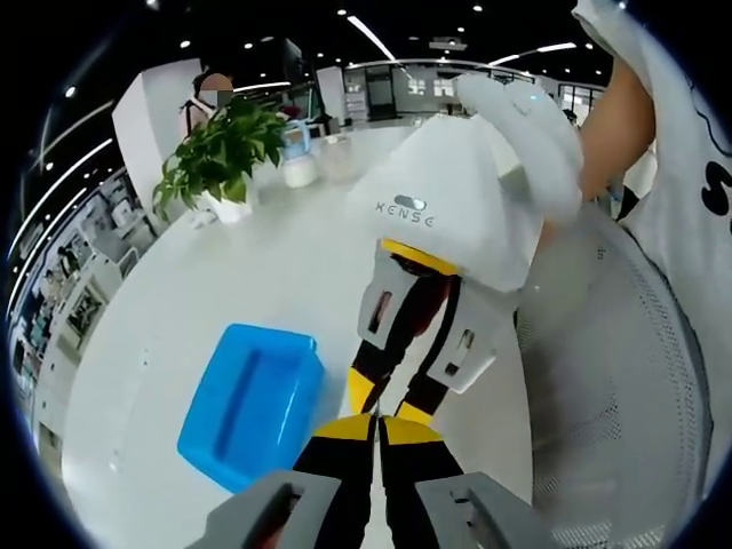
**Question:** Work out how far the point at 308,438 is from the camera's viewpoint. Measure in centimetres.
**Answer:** Depth: 21.1 cm.

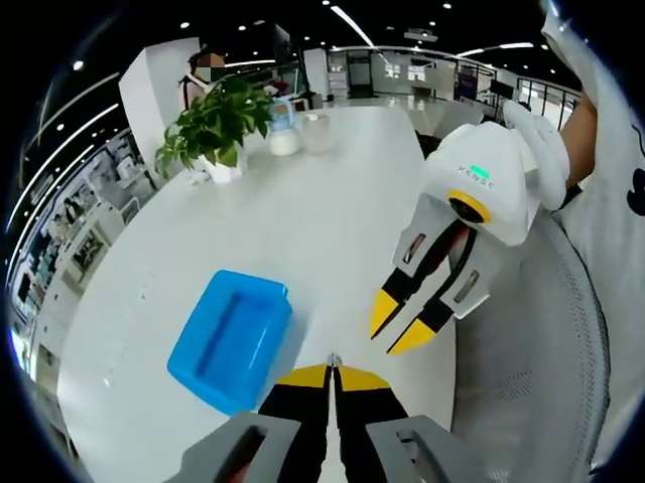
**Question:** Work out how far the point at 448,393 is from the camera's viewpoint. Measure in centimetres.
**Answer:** Depth: 19.2 cm.

